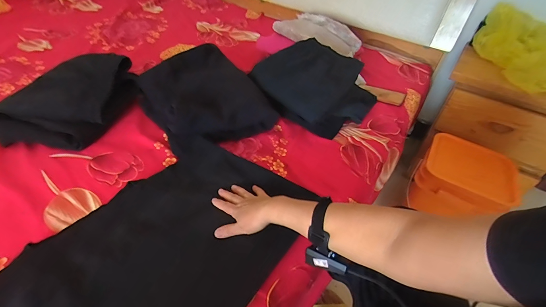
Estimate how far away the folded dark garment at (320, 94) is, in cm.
82.9
